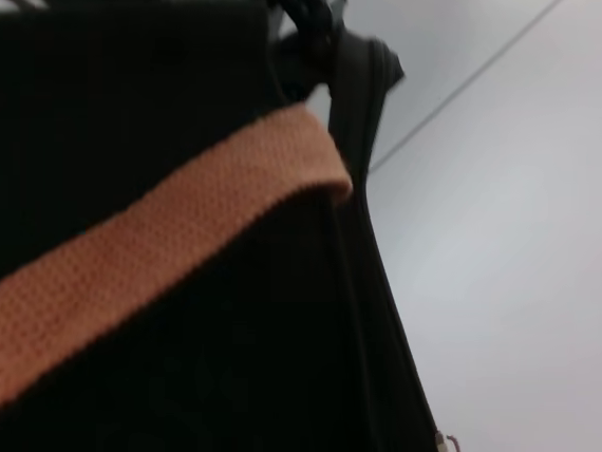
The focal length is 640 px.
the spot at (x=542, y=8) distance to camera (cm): 69.8
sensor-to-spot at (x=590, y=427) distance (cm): 45.3
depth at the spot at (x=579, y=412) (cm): 46.2
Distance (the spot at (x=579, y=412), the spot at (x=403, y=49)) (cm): 44.2
